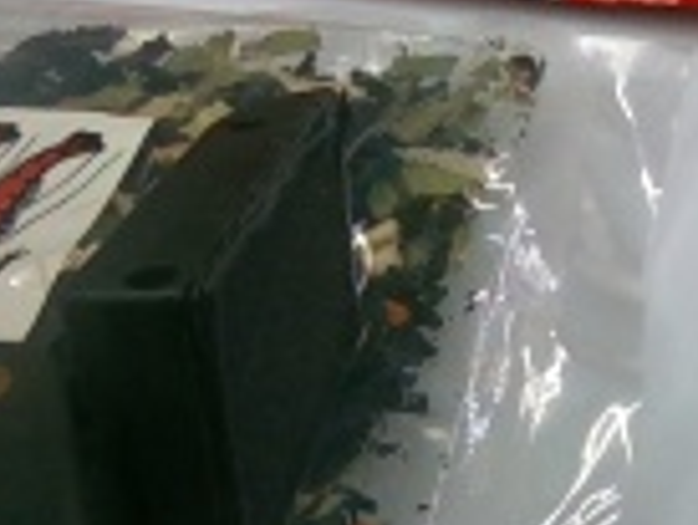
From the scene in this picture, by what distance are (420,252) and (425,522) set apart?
0.045 m

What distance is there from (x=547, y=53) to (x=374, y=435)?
0.090 metres

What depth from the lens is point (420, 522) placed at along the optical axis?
5.93 inches

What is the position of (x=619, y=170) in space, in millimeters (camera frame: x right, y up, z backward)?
(49, 17, -197)

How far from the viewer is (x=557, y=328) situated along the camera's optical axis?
175 millimetres

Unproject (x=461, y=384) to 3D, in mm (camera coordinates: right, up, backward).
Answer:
(17, -18, -164)

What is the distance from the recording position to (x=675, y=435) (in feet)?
0.550

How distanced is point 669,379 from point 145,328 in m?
0.116

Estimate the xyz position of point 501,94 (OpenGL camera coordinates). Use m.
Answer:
(0.028, 0.031, -0.202)

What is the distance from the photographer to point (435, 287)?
17.3cm

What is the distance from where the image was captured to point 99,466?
7.7cm

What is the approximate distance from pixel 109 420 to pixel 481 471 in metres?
0.086

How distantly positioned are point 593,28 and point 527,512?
11.5 centimetres

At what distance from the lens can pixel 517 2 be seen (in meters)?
0.238

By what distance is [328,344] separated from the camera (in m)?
0.105

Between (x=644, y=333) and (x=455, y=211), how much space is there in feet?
0.123

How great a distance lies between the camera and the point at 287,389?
0.309 ft

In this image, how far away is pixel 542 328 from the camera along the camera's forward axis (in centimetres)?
17.4
